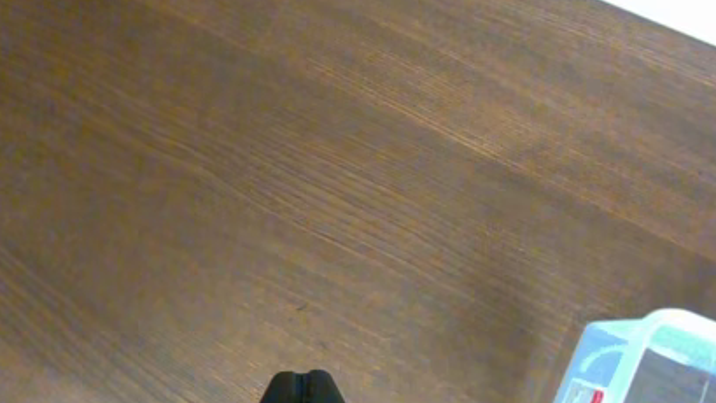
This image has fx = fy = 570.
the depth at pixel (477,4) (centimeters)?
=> 44.2 cm
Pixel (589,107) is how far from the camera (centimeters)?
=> 42.9 cm
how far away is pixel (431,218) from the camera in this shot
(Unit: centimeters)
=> 41.4 cm
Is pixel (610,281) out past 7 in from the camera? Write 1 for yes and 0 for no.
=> 1
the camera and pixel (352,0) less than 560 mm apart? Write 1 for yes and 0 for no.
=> 1
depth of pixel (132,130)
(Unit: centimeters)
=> 42.2 cm
